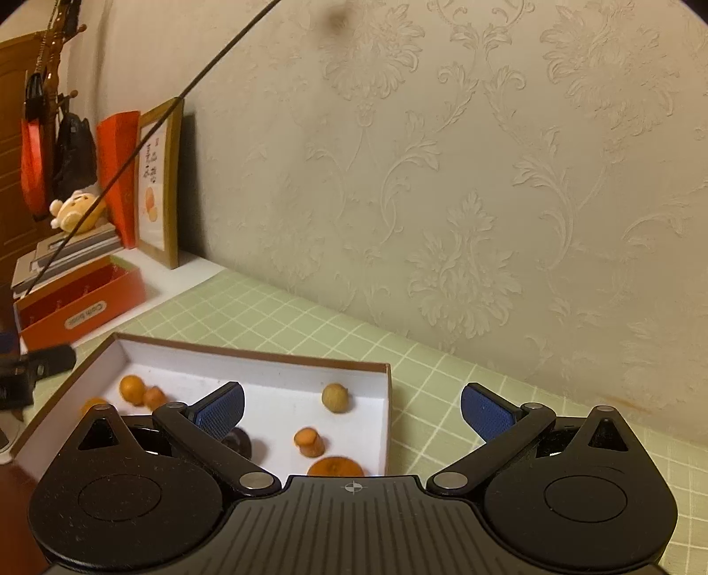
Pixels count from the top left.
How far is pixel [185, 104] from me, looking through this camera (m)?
0.523

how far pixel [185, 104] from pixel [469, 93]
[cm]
56.1

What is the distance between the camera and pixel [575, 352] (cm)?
29.7

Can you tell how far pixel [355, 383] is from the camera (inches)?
11.9

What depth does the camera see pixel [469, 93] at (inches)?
10.3

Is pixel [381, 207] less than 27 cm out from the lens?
no

